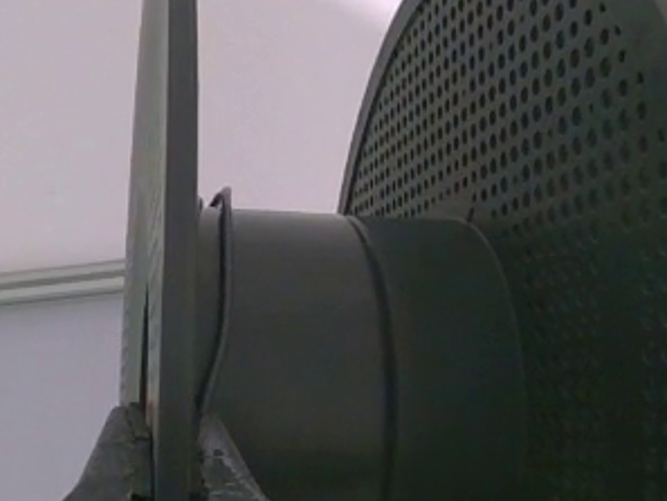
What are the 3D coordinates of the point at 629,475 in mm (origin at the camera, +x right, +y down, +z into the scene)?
(39, 30, 135)

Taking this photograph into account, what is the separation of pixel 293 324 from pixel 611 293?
0.177ft

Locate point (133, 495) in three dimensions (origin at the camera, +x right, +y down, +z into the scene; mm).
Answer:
(-22, 27, 103)

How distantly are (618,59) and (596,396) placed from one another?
0.048 meters

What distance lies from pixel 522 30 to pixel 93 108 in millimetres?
681

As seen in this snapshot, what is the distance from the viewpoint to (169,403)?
4.03 inches

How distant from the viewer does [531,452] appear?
164 mm

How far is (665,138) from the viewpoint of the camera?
134 millimetres

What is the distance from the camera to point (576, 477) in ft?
0.484

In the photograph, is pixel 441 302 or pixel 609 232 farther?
pixel 441 302

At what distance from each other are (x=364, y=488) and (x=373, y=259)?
0.043 metres

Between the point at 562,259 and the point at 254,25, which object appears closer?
the point at 562,259

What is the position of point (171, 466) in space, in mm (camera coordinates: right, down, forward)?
(-18, 24, 103)

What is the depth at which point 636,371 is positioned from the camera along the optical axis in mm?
136

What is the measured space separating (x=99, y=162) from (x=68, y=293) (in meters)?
0.213

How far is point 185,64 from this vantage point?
0.114 m

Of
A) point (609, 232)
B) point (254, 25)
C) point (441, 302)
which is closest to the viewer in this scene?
point (609, 232)

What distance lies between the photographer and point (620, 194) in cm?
14.3

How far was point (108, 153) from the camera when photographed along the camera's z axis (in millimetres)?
867

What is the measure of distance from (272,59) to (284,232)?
2.094ft

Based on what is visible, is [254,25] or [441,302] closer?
[441,302]

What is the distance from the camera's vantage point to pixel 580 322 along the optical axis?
0.151m

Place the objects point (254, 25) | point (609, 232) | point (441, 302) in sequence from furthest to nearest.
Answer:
point (254, 25) > point (441, 302) > point (609, 232)
